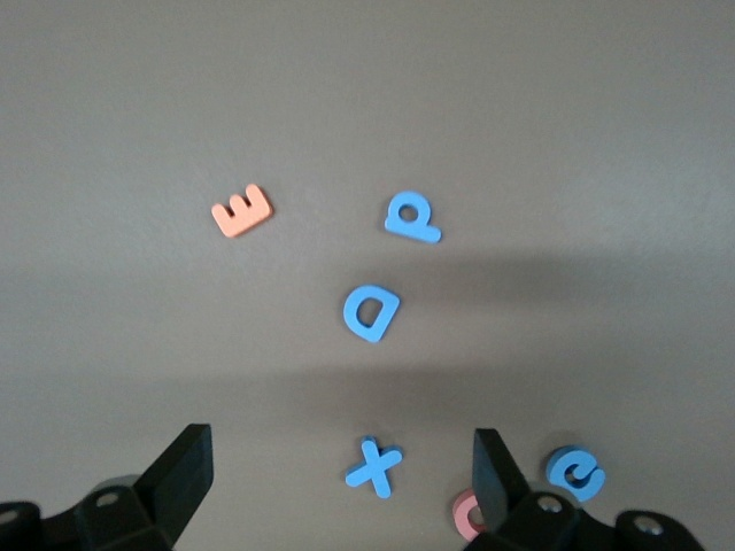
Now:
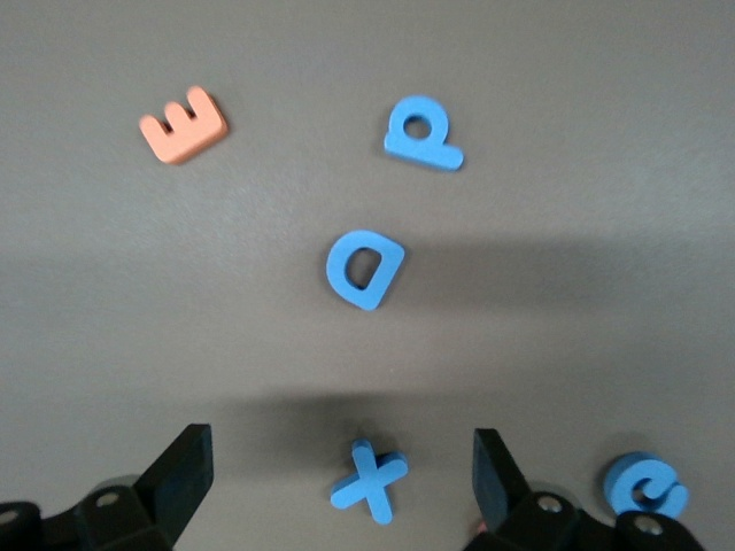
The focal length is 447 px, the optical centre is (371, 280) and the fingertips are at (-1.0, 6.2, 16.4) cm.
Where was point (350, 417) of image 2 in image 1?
[359, 418]
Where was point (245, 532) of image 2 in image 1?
[281, 504]
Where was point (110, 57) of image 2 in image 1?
[191, 162]
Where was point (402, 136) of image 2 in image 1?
[397, 219]
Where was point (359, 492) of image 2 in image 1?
[366, 475]
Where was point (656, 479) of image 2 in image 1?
[582, 464]
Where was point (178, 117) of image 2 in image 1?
[239, 205]
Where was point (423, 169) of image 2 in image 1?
[412, 242]
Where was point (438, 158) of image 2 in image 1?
[423, 235]
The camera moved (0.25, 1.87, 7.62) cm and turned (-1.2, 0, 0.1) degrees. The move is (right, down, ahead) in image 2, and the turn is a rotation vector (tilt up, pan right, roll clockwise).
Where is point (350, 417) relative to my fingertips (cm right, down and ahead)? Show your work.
In image 1: (359, 418)
Lens distortion: small
Corrected for the turn = (359, 418) rotated by (1.2, 0, -0.1) degrees = (359, 408)
Disparity in x = 359 - 350 = 9 px, too small to triangulate
Depth ≈ 20.1 cm
Right of the camera = (x - centre x) × depth / focal length = (350 - 371) × 20.1 / 447 = -0.9 cm
Down from the camera = (y - centre y) × depth / focal length = (417 - 280) × 20.1 / 447 = 6.2 cm
From the fingertips = (right, down, depth) - fingertips = (-0.9, 6.2, 20.1) - (-1.0, 6.2, 16.4) = (0.1, 0.0, 3.7) cm
Would closing now pinch that exact spot? no
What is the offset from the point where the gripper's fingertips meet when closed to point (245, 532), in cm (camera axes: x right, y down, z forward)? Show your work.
In image 1: (281, 504)
Lens distortion: small
Corrected for the turn = (281, 504) rotated by (1.2, 0, -0.1) degrees = (282, 493)
Disparity in y = 493 - 532 = -39 px
Pixels from centre = 493 - 280 = 213 px
Depth = (focal length × move down - pixels from centre × move ahead) / disparity = (447 × 1.87 - 213 × 7.62) / (-39) = (835.89 - 1623.06) / (-39) = -787.17 / (-39) = 20.2 cm
Right of the camera ≈ -5.7 cm
Down from the camera ≈ 11.6 cm
From the fingertips = (right, down, depth) - fingertips = (-5.7, 11.6, 20.2) - (-1.0, 6.2, 16.4) = (-4.7, 5.4, 3.8) cm
Would closing now pinch that exact spot? no
